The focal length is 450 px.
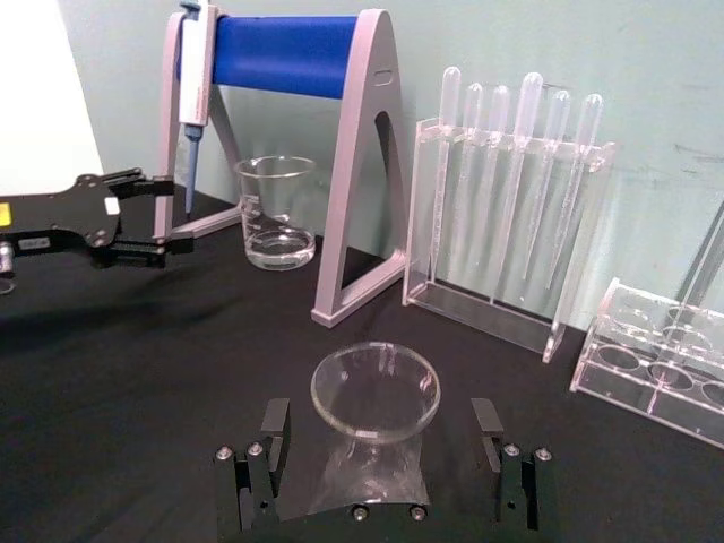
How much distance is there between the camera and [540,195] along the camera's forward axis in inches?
15.82

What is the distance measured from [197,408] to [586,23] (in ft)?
1.377

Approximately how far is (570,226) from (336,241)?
0.211m

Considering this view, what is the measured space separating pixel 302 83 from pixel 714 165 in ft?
1.108

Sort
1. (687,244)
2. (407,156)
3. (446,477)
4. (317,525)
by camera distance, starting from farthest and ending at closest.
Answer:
(407,156), (687,244), (446,477), (317,525)

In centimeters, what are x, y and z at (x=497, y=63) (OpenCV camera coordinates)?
(12.2, -18.5, 39.3)

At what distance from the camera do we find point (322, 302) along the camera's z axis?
16.80 inches

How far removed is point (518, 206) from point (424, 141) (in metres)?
0.109

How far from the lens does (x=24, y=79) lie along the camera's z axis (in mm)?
830

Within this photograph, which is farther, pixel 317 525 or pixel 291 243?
pixel 291 243

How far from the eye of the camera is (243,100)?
2.037 feet

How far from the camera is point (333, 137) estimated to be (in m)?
0.548

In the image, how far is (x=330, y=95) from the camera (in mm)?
392

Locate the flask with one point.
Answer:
(373, 419)

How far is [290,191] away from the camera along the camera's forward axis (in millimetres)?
487

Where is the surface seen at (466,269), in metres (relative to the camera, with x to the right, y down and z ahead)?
(0.117, -0.002, 0.487)

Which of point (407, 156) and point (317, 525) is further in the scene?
point (407, 156)

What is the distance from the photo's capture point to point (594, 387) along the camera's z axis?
357 millimetres
